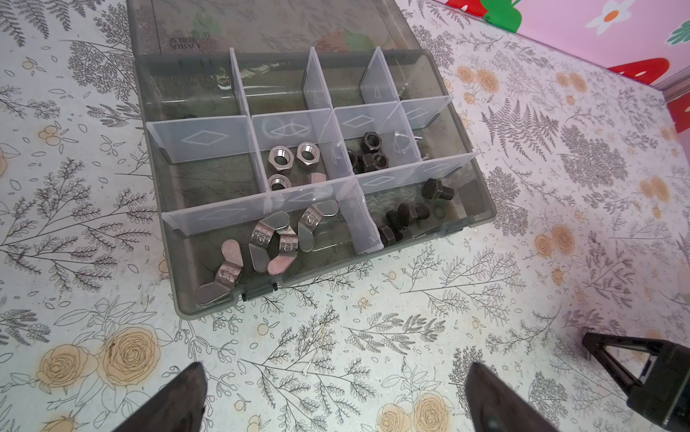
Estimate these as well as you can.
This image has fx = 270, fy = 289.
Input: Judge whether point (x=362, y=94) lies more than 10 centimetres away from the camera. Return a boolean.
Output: True
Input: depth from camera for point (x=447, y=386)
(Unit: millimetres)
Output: 254 millimetres.
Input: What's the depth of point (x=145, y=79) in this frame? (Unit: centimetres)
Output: 21.5 centimetres.
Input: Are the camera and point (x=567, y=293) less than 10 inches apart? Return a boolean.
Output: False
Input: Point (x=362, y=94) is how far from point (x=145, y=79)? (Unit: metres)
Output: 0.213 metres.
